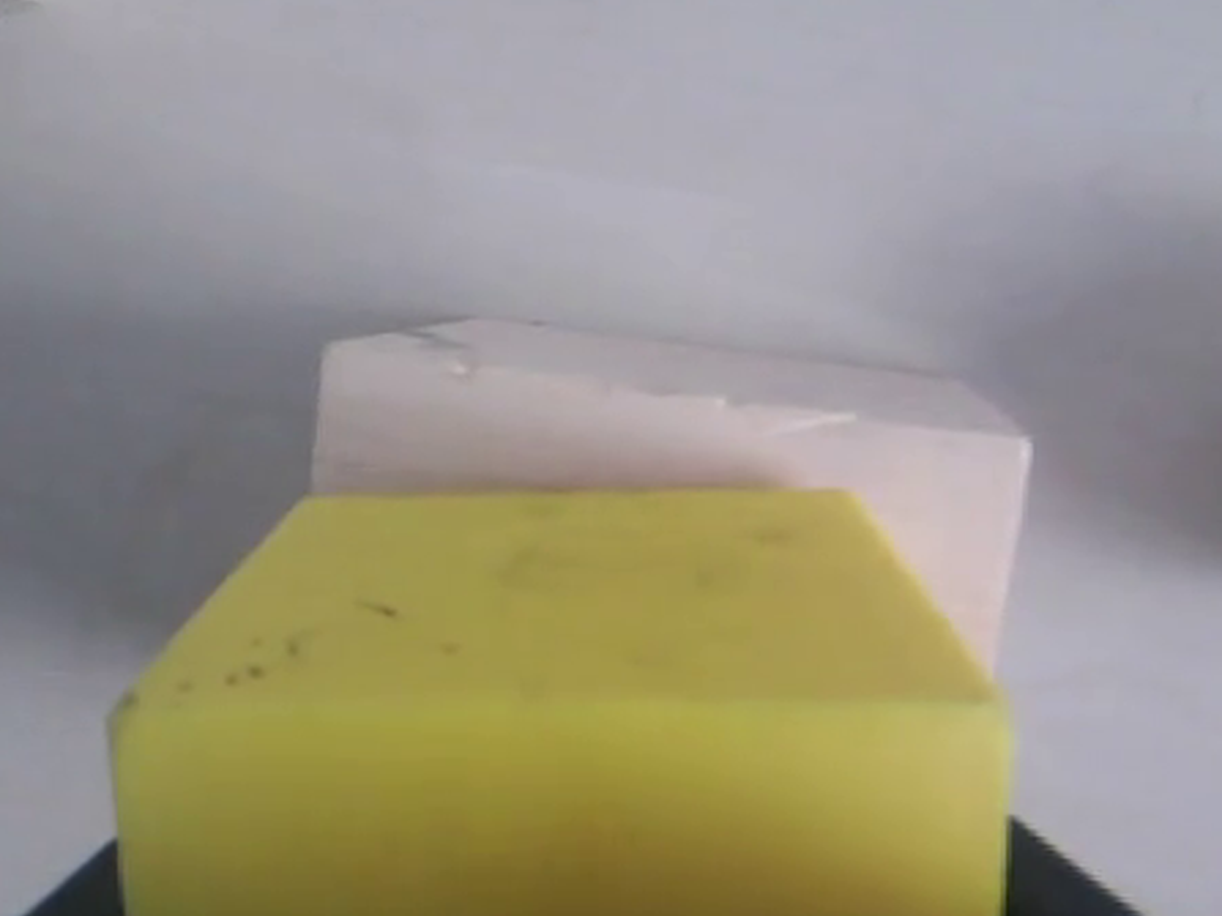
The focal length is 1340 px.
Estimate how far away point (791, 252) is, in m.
0.224
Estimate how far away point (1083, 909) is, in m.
0.092
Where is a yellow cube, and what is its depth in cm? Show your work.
Position in the image: (564, 827)
Edges: (121, 861), (1004, 861)
Size in the image = 1004 − 121 = 883 px
Actual size ≈ 6.0 cm
Depth = focal length × actual size / size in the image = 1340 × 6.0 / 883 = 9.1 cm
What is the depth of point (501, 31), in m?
0.227
